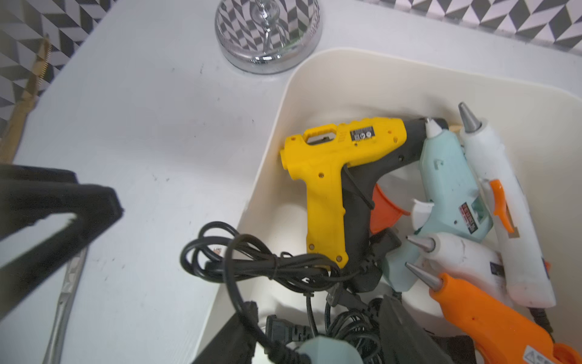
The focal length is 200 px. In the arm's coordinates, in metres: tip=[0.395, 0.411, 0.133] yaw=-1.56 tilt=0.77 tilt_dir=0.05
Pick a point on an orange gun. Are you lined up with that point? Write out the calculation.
Orange gun: pixel (488, 315)
Where the gripper would land if lowered straight down: (305, 277)
Error right in the image ≈ 0.117 m
Error up in the image ≈ -0.014 m
Image right, in the arm's axes = (cos(yaw), sin(yaw)) = (cos(-1.56), sin(-1.56)) = (0.011, -1.000)
Image up, in the arm's axes = (-sin(yaw), cos(yaw)) = (1.000, 0.011)
Move = error right × image right + error up × image up = 0.117 × (0.011, -1.000) + (-0.014) × (1.000, 0.011) = (-0.013, -0.117) m
Goal = tip + move = (0.395, 0.411) + (-0.013, -0.117) = (0.382, 0.294) m
Distance to move = √((-0.013)² + (-0.117)²) = 0.118 m
Lined up (within 0.02 m)? 0.118 ≥ 0.02, so no
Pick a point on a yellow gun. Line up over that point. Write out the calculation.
Yellow gun: pixel (330, 176)
Where the gripper would land if lowered straight down: (305, 277)
Error right in the image ≈ 0.021 m
Error up in the image ≈ 0.078 m
Image right, in the arm's axes = (cos(yaw), sin(yaw)) = (cos(-1.56), sin(-1.56)) = (0.011, -1.000)
Image up, in the arm's axes = (-sin(yaw), cos(yaw)) = (1.000, 0.011)
Move = error right × image right + error up × image up = 0.021 × (0.011, -1.000) + 0.078 × (1.000, 0.011) = (0.078, -0.020) m
Goal = tip + move = (0.395, 0.411) + (0.078, -0.020) = (0.473, 0.391) m
Distance to move = √(0.078² + (-0.020)²) = 0.081 m
Already lined up (within 0.02 m)? 0.081 ≥ 0.02, so no
